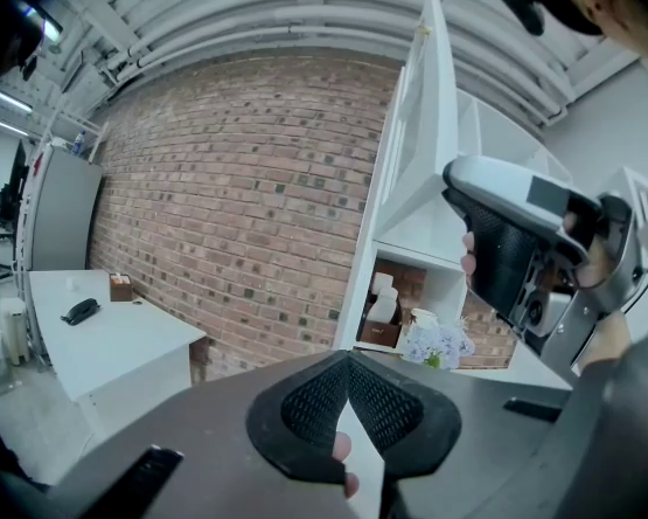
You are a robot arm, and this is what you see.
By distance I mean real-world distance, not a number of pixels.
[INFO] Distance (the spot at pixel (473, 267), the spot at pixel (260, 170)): 85.0cm
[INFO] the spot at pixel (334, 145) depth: 71.2cm
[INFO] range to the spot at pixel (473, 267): 11.3cm
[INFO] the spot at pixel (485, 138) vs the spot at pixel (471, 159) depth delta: 41.8cm
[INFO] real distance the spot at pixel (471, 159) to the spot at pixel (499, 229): 5.4cm
